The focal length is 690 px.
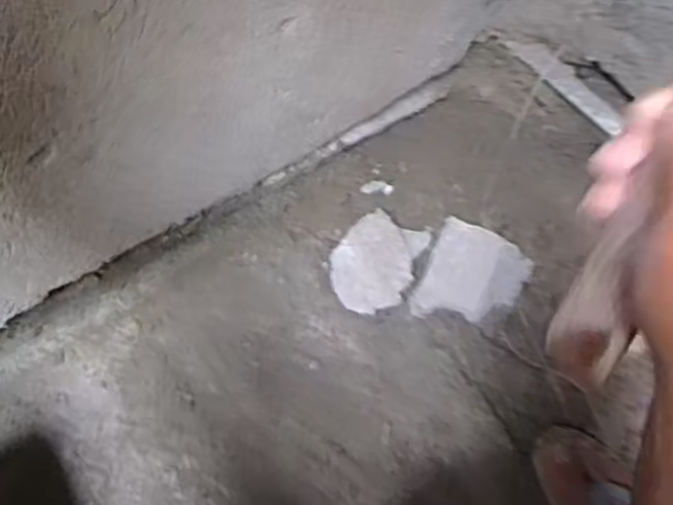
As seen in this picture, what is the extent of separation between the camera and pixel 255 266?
86.4cm

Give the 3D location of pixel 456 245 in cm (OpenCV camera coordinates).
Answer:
(13.2, -1.5, 88.6)

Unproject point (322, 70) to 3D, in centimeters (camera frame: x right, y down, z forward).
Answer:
(-1.4, -17.2, 65.1)

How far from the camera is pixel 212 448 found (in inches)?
32.79

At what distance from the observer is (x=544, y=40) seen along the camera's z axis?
82.5 cm

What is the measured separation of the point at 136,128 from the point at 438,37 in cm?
36.5

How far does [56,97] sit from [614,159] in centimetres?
33.1

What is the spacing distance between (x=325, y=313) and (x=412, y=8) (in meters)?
0.373

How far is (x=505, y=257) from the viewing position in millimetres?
889

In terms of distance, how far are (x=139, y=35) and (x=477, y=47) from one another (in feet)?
1.806

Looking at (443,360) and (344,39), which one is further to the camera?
(443,360)

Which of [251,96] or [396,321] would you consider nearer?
[251,96]

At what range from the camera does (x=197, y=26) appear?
0.471 metres

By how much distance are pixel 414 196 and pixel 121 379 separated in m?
0.428

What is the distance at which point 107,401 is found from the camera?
2.694 feet

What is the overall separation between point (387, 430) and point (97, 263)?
0.363 m

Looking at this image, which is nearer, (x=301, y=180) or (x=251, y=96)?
(x=251, y=96)

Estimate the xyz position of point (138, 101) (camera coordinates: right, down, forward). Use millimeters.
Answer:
(-152, -115, 508)

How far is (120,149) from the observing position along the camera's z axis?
549mm

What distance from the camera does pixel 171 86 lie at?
51.8cm

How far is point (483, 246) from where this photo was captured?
884 millimetres
